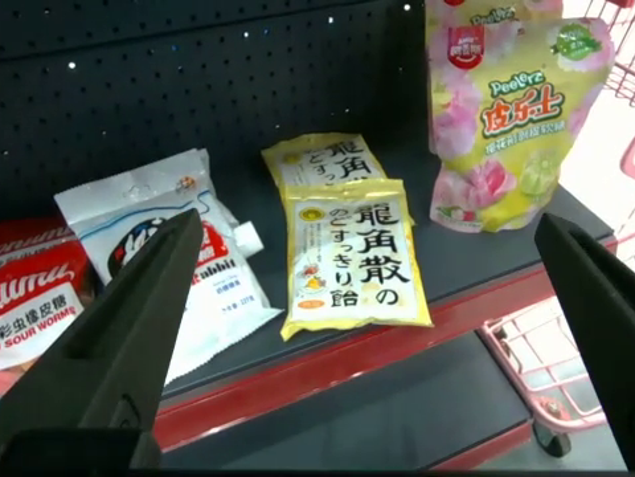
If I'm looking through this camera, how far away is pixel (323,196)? 19.1 inches.
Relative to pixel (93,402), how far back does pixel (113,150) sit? 16.7 inches.
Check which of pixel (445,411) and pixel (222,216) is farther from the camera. Pixel (445,411).
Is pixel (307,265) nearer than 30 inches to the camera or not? Yes.
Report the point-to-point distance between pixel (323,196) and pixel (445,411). 17.9 inches.
